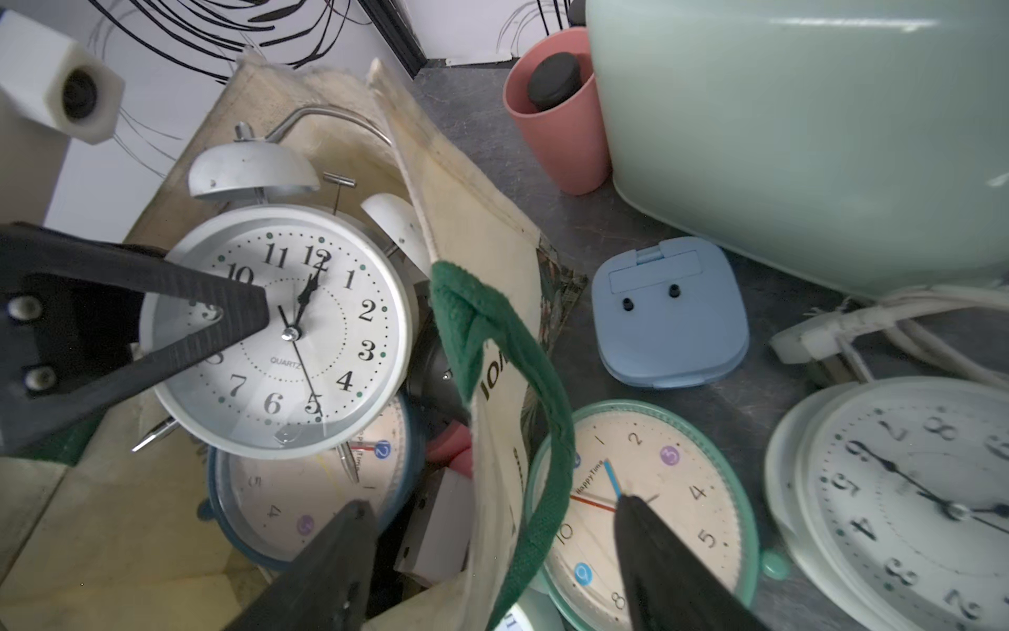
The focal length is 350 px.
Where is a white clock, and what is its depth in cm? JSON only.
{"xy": [292, 390], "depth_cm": 16.1}
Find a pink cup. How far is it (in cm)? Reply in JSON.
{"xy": [562, 132], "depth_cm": 26.6}
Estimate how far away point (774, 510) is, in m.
0.18
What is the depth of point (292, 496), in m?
0.21
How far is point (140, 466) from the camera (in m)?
0.21
